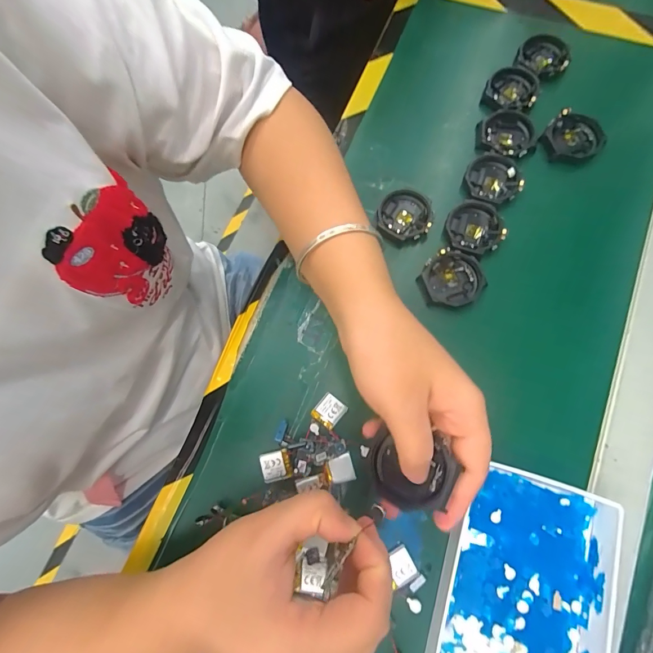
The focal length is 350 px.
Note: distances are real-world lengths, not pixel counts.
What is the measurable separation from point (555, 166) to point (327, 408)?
313 mm

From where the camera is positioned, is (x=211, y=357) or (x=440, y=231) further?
(x=211, y=357)

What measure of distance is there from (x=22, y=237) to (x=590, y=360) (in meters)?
0.415

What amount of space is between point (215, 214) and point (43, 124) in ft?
3.587

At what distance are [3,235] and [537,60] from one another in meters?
0.479

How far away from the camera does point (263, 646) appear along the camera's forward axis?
0.474ft

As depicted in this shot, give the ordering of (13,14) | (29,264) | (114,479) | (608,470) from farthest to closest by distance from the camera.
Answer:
(114,479) → (608,470) → (29,264) → (13,14)

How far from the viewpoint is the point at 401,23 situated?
0.408 metres

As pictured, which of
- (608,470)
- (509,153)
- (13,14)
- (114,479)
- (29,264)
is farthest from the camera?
(114,479)

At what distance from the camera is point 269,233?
1186 millimetres

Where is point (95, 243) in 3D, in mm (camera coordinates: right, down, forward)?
(-138, -50, 212)

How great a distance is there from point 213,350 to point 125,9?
29.7 cm

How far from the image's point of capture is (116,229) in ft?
0.713

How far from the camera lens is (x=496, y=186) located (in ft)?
1.075

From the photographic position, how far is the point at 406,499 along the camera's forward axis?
0.671 ft

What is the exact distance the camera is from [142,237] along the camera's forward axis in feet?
0.778

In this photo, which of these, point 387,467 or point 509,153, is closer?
point 387,467

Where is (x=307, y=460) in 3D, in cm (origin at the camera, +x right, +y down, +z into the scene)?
(-1.5, 10.3, 27.3)

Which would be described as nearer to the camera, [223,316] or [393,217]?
[393,217]

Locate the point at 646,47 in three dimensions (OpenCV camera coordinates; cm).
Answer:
(33.0, -28.7, 36.4)

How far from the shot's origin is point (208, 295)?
42.6cm

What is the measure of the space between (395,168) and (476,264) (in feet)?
0.407

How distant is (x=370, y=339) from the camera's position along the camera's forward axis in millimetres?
195
